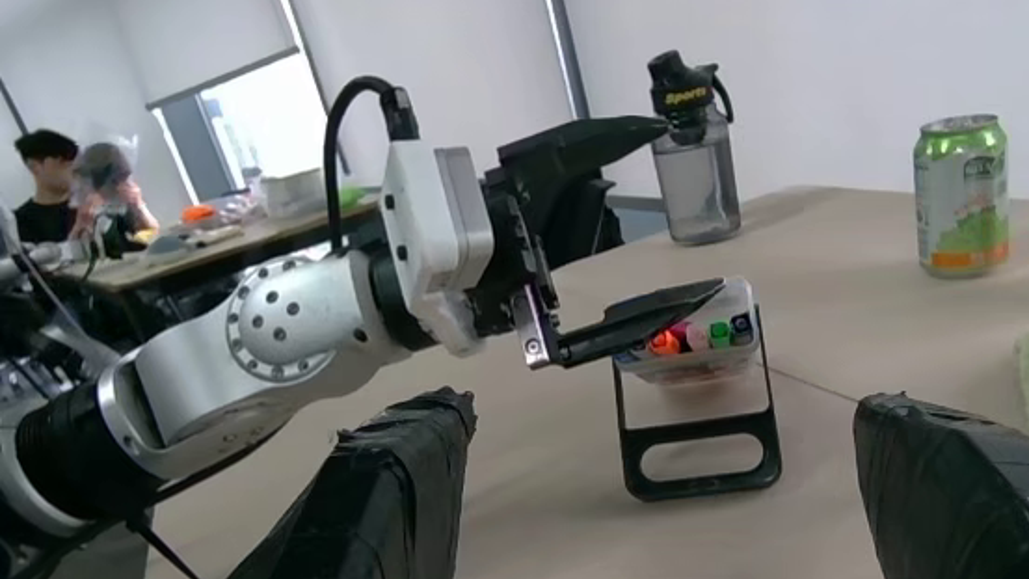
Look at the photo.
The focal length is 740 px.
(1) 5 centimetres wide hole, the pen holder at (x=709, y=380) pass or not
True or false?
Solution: false
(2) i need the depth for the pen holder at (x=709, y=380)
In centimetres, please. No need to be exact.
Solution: approximately 37 centimetres
